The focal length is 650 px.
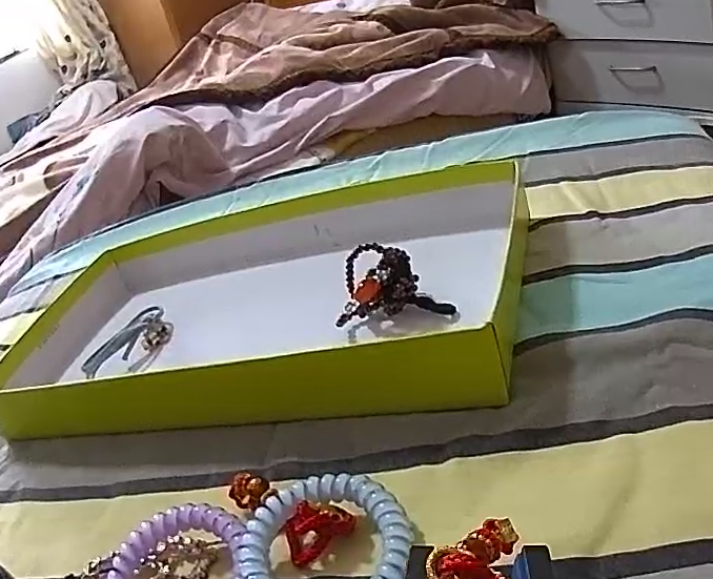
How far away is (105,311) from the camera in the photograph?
412mm

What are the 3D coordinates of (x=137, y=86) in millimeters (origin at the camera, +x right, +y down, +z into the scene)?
(-1015, -944, 2748)

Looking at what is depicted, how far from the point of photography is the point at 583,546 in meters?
0.158

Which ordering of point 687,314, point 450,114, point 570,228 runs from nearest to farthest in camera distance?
point 687,314
point 570,228
point 450,114

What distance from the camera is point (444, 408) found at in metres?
0.223

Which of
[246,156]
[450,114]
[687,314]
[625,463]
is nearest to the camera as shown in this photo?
[625,463]

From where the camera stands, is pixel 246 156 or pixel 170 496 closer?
pixel 170 496

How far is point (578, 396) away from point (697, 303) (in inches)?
2.71

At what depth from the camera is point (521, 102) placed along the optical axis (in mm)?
1198

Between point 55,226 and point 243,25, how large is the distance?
1562 mm

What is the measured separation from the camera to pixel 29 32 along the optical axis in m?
2.604

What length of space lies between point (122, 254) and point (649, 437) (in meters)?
0.355

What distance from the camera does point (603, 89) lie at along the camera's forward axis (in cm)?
119.8

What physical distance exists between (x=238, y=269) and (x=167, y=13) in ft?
7.430

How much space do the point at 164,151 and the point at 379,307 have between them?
0.706 metres

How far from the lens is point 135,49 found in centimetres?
262.8

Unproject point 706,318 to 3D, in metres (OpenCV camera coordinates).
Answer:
(0.130, 0.008, 0.218)

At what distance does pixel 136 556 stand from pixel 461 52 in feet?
3.805

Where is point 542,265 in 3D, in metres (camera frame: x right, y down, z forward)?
(0.084, -0.012, 0.287)

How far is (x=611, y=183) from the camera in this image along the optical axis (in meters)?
0.342

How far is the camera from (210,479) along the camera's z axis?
236 mm

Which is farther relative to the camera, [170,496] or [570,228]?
[570,228]
